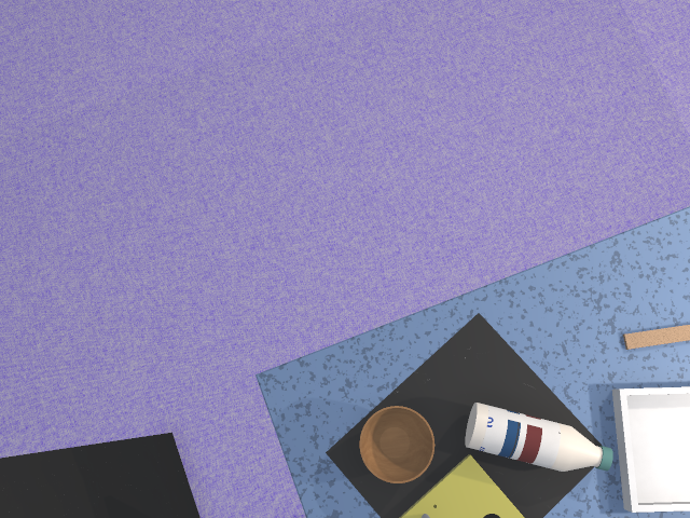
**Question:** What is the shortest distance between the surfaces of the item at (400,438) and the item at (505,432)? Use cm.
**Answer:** 4

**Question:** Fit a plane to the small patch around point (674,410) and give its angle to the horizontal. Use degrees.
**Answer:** 0

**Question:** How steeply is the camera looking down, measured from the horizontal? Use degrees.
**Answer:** 78

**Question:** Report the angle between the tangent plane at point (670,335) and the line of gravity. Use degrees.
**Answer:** 90

